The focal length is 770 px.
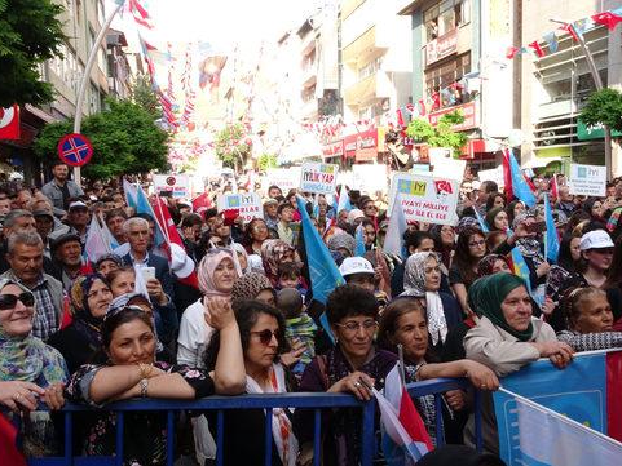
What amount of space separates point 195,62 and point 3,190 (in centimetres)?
4615

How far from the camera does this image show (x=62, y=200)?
1283cm

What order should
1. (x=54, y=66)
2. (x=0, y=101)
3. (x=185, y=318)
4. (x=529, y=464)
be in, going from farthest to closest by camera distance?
(x=54, y=66) > (x=0, y=101) > (x=185, y=318) > (x=529, y=464)

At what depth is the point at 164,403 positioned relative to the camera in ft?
9.53

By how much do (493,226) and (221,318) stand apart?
6.71 metres

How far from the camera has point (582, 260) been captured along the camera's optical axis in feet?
20.7

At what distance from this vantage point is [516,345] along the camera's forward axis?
3244 mm

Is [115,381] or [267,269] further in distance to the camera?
[267,269]

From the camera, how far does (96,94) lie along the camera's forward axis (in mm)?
44156

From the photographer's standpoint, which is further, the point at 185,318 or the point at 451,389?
the point at 185,318

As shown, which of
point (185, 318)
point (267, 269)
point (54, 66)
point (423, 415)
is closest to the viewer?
point (423, 415)

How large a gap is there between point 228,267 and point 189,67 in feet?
174

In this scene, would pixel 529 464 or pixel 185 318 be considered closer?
pixel 529 464

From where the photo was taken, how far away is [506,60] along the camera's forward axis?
36.7 m

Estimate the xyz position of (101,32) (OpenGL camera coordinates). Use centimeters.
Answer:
(-486, 465, -1782)

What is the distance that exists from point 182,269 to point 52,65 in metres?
25.0

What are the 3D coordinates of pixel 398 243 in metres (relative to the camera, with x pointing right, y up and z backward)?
(0.93, -0.11, -8.11)

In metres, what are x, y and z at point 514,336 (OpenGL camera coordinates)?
(0.96, -0.49, -3.62)

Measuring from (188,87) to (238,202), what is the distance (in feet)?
153

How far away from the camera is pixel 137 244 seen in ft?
22.0

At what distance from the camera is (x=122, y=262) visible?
5.53 m

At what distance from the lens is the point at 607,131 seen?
22.3 meters

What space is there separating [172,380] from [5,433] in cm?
62
